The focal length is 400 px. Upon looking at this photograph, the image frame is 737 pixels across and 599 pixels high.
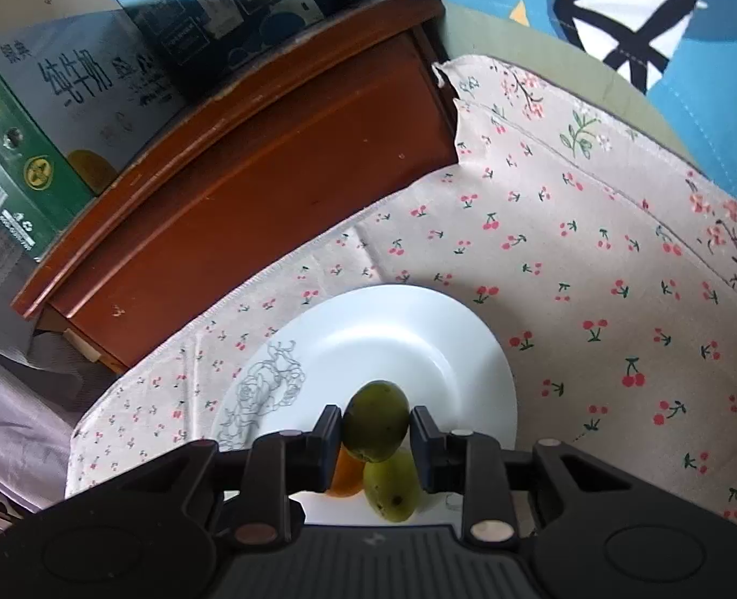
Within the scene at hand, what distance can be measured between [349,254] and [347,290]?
1.60 inches

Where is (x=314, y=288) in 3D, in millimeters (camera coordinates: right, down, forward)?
(-45, -9, 338)

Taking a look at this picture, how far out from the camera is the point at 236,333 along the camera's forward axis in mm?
350

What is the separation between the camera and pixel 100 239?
29.5cm

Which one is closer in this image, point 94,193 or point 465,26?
point 465,26

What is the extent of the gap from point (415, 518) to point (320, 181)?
0.913ft

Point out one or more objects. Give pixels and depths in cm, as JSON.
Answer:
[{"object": "plate", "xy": [433, 331], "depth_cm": 24.0}, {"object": "cloth", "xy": [622, 309], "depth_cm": 19.6}, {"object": "orange", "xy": [346, 477], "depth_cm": 18.7}, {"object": "green fruit", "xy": [375, 422], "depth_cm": 13.3}]

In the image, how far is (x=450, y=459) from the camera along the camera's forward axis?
0.093m

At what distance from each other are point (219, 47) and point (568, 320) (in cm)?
51.7

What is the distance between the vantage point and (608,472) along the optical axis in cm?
6.6

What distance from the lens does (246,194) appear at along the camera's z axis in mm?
330

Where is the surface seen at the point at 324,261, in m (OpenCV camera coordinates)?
(-0.039, -0.033, 0.354)

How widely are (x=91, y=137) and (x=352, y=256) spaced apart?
0.273 m

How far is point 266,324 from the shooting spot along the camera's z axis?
0.337 meters

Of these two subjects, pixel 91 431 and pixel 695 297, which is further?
pixel 91 431

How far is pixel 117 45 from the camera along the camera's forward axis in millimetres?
358

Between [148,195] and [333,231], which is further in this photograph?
[333,231]

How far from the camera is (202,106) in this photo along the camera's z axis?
265 mm
